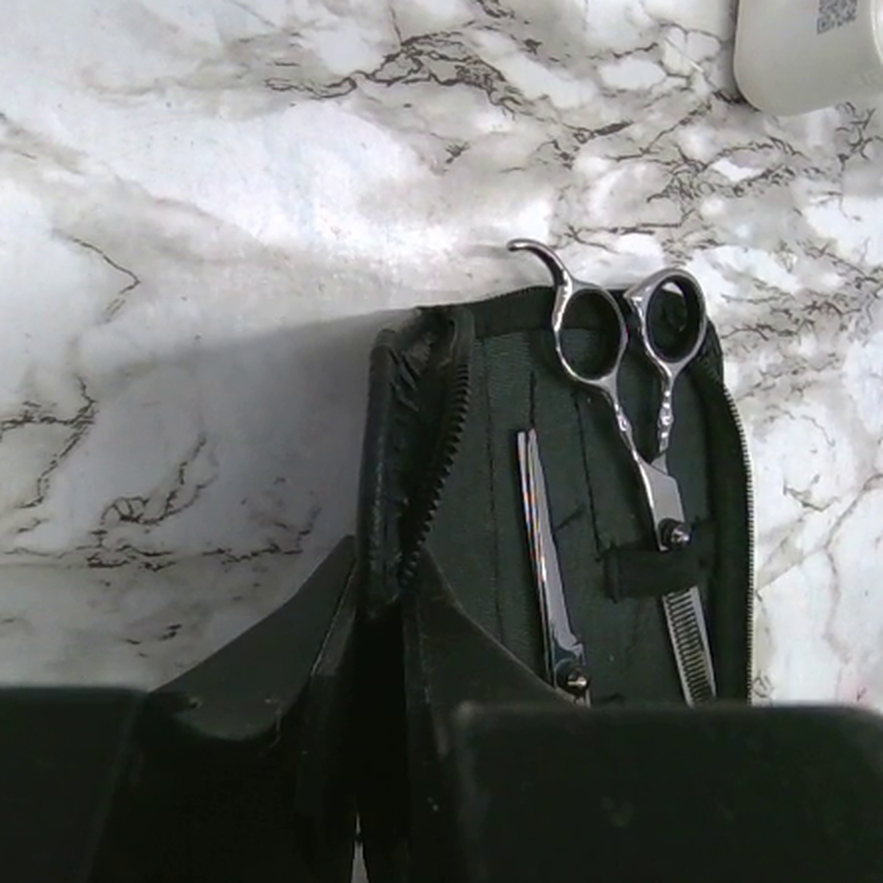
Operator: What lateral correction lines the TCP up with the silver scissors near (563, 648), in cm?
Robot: 4.8 cm to the right
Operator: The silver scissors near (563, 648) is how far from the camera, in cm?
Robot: About 22.3 cm
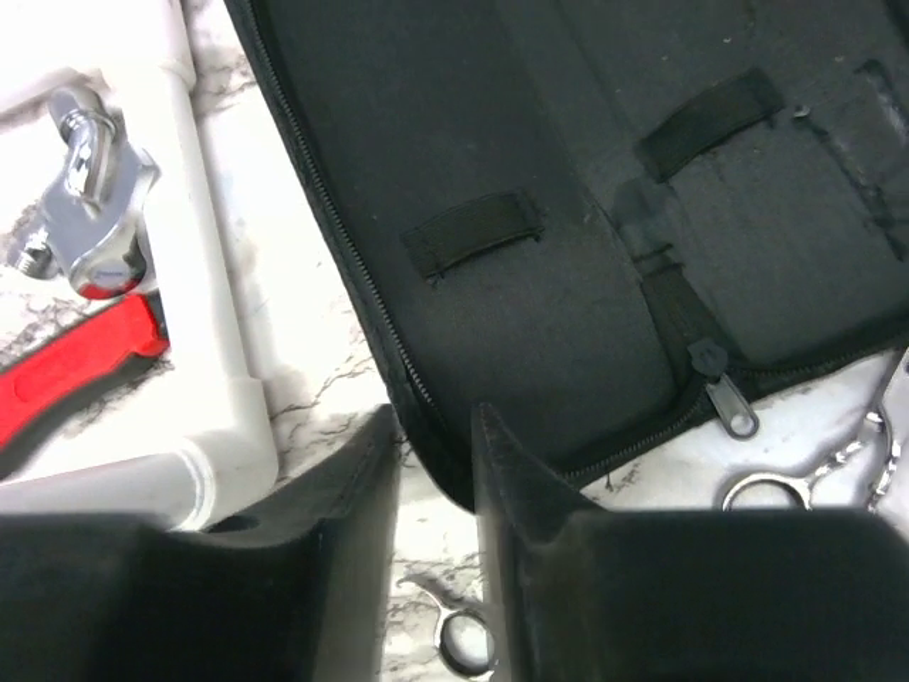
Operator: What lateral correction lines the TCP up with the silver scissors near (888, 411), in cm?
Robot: 13.8 cm to the right
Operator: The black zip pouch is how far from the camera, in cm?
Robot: About 18.5 cm
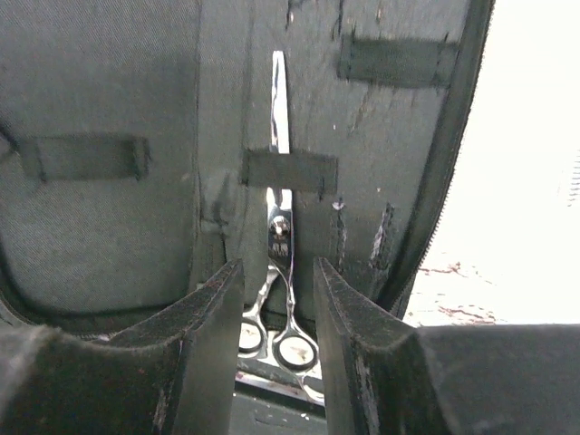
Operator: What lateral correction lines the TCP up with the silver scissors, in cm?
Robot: 1.0 cm to the right
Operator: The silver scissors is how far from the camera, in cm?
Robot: About 18.9 cm
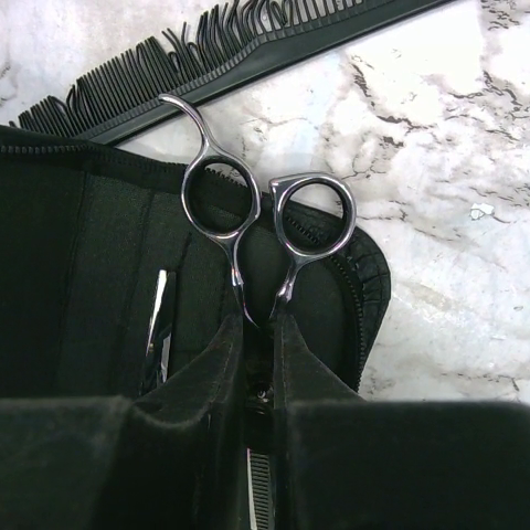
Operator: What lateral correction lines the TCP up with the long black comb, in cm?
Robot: 0.2 cm to the left
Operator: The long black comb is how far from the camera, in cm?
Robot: About 12.8 cm
